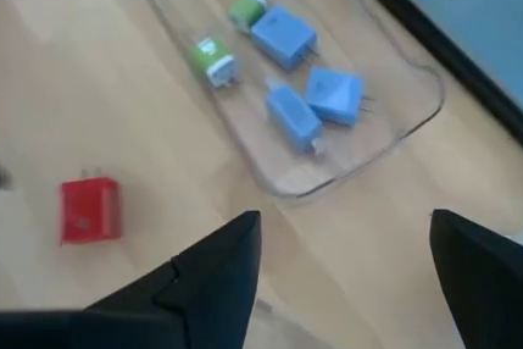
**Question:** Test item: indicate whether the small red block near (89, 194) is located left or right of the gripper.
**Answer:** Left.

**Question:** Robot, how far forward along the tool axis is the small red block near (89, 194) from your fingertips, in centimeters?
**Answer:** Approx. 23.3 cm.

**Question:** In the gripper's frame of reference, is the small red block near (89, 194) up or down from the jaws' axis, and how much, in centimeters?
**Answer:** 10.2 cm down.

